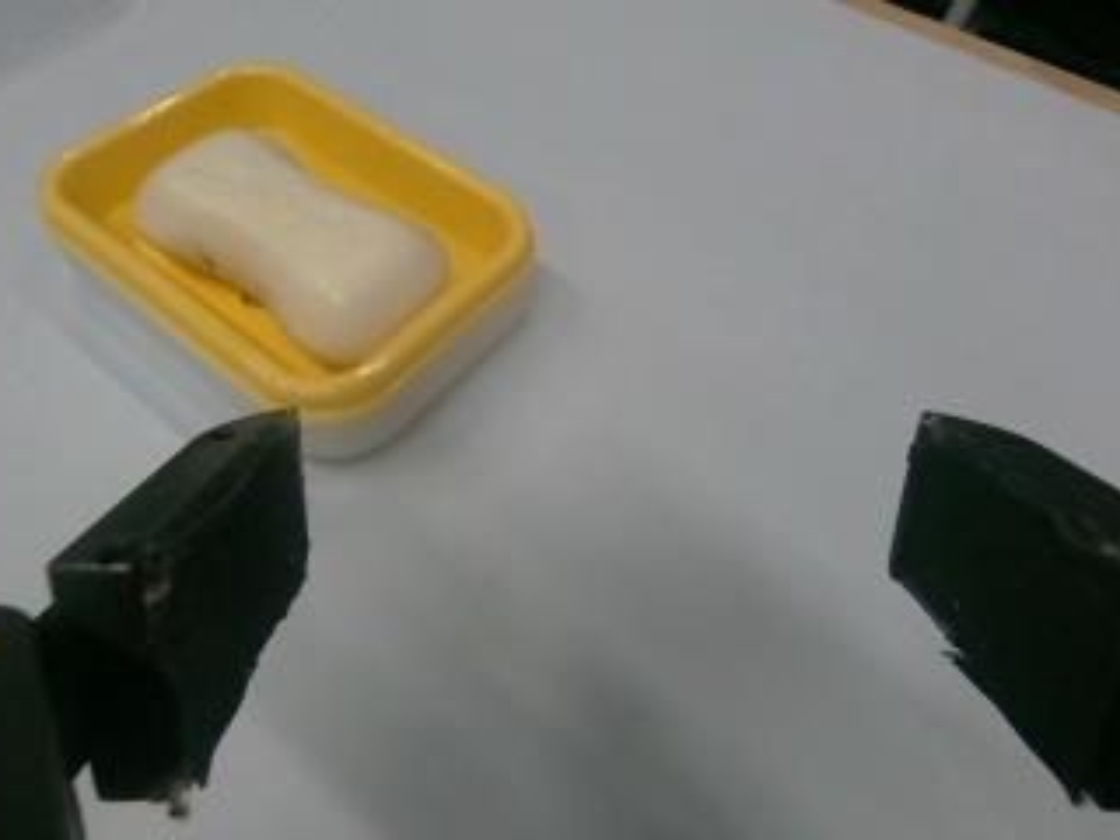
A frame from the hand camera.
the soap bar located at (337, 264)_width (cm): 3.7
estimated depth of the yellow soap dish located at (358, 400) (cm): 18.5
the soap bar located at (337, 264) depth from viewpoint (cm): 19.9
